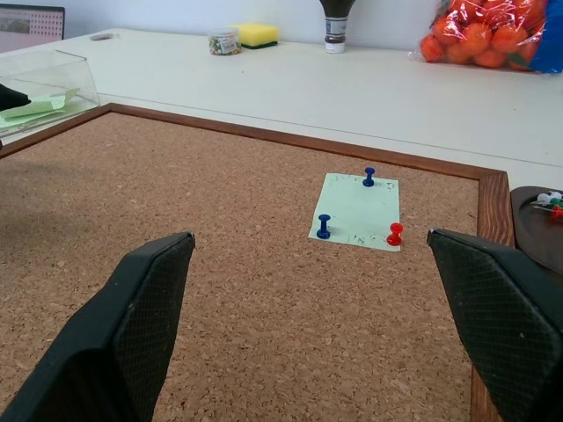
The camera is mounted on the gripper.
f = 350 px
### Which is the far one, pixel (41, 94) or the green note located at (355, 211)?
pixel (41, 94)

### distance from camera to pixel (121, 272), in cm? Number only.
7.1

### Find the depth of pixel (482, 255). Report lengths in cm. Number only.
7.6

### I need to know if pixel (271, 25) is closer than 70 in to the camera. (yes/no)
yes

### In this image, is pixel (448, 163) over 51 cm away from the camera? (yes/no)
no

